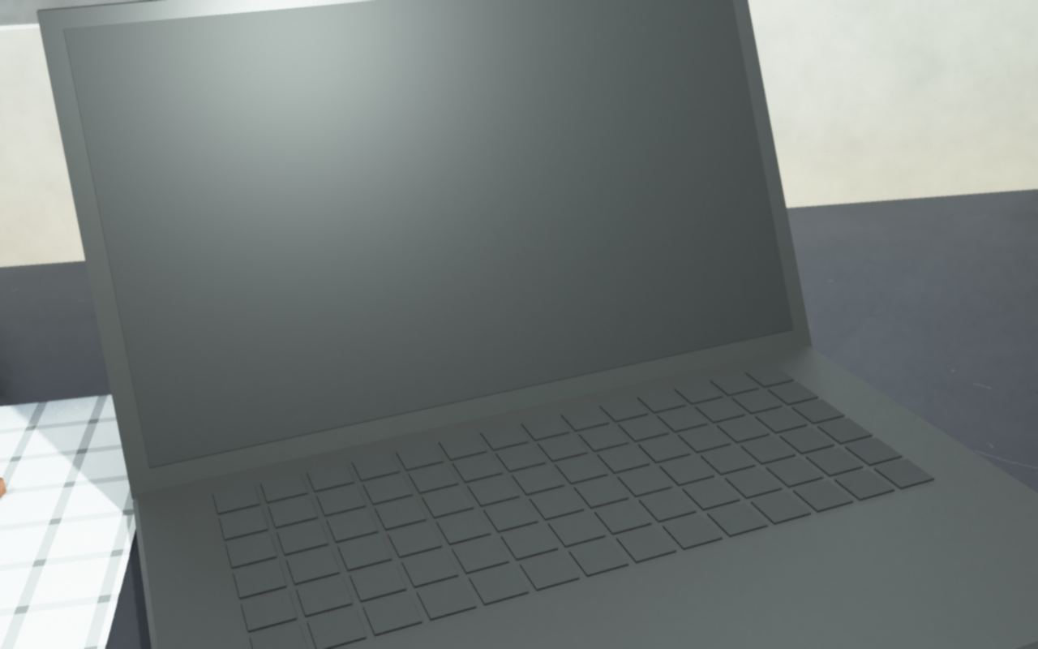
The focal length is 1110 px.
Operator: Which is further off, pixel <149, 440> or pixel <728, 280>?
Robot: Pixel <728, 280>
Operator: Need to know how much deeper pixel <469, 191> is than pixel <868, 634>.
Robot: 14.4 cm
Operator: What's the camera's distance to the laptop at pixel <493, 341>?
Robot: 49.7 cm
